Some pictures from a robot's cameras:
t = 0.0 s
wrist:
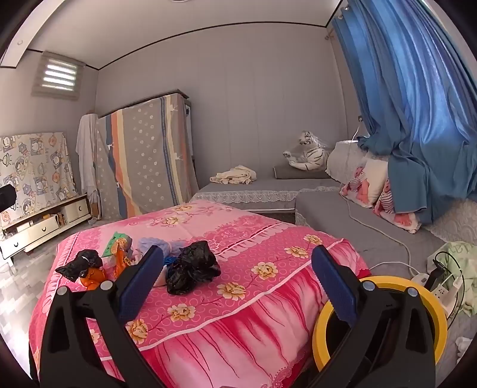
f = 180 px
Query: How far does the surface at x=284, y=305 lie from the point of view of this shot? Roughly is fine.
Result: about 0.24 metres
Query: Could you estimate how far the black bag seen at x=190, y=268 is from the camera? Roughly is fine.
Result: about 0.27 metres
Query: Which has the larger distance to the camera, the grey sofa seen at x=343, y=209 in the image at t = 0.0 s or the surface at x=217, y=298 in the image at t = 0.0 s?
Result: the grey sofa seen at x=343, y=209 in the image at t = 0.0 s
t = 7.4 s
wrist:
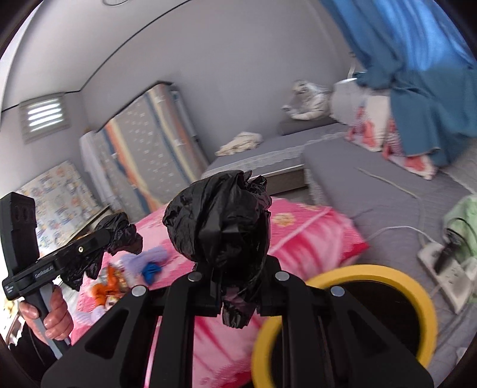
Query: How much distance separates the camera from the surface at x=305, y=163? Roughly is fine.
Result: about 1.26 metres
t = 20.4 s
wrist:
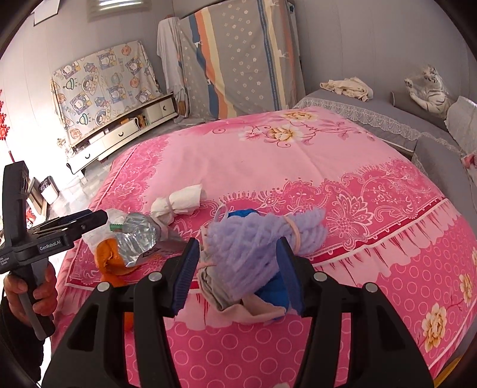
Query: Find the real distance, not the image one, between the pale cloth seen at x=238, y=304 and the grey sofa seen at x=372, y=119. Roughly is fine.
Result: about 1.34 metres
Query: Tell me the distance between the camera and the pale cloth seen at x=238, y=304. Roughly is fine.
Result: about 0.12 metres
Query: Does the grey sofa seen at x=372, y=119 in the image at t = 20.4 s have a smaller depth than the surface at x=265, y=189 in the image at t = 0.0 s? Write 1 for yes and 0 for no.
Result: 1
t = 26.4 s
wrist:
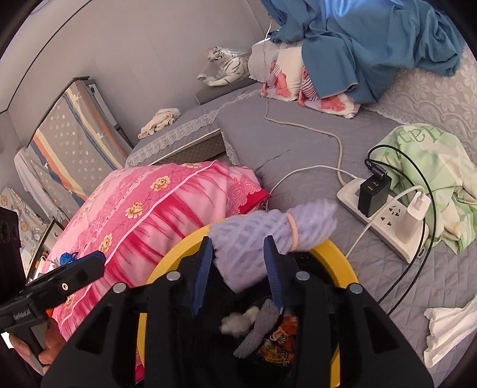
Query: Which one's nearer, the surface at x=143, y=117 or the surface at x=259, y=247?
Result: the surface at x=259, y=247
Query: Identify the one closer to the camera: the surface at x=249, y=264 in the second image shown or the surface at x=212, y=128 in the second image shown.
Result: the surface at x=249, y=264 in the second image shown
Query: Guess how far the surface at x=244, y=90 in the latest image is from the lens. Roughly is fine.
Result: about 1.62 metres
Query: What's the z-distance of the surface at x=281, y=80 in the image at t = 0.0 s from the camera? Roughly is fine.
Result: about 2.18 metres
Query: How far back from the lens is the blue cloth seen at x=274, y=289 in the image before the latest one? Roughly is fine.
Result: about 0.13 metres
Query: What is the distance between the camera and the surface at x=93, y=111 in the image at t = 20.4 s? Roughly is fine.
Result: about 1.69 metres
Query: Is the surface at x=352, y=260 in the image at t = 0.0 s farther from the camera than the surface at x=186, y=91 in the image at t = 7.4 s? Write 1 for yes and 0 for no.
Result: 0
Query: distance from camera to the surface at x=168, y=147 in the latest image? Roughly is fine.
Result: about 1.41 metres
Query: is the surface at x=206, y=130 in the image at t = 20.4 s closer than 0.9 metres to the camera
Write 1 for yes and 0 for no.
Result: 1
